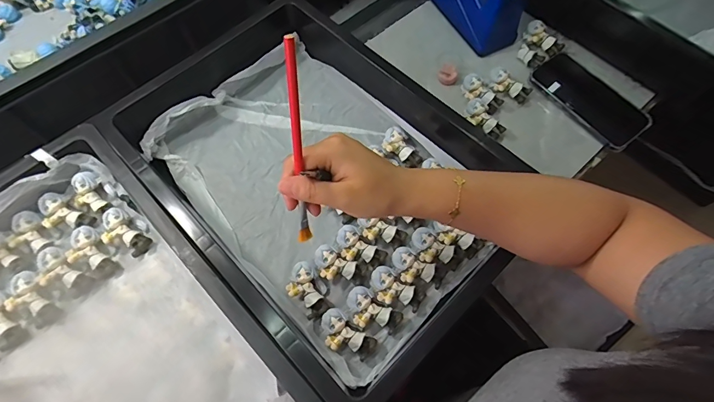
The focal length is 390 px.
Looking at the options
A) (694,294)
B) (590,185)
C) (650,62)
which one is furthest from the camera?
(650,62)

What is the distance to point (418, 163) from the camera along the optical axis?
20.21 inches

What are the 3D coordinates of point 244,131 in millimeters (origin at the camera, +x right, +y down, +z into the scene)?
(-159, -98, 554)

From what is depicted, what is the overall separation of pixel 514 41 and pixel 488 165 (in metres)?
0.25

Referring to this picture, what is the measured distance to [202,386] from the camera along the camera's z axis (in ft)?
1.27

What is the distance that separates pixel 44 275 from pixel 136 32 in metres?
0.34

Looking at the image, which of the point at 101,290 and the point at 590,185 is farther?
the point at 101,290

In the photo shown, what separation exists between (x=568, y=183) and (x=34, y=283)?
542 mm

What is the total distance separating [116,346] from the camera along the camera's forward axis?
1.310ft

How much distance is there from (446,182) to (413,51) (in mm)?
352

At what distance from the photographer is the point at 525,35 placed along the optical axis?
615 mm

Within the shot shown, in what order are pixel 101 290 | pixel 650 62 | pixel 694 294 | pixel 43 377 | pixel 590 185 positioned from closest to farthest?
pixel 694 294 → pixel 590 185 → pixel 43 377 → pixel 101 290 → pixel 650 62

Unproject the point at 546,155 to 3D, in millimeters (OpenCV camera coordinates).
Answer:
(261, -62, 543)

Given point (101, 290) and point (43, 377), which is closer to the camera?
point (43, 377)

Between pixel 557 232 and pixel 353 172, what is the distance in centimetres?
18.3

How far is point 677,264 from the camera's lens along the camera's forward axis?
0.916 ft

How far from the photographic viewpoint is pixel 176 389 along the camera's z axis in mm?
388

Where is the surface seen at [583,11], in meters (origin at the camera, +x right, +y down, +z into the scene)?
(0.328, -0.274, 0.567)

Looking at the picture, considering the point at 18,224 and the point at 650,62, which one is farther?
the point at 650,62

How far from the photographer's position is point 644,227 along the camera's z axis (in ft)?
1.06

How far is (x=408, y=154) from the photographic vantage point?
20.22 inches

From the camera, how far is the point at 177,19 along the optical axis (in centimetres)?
54.1

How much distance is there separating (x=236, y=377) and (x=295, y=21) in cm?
45.5
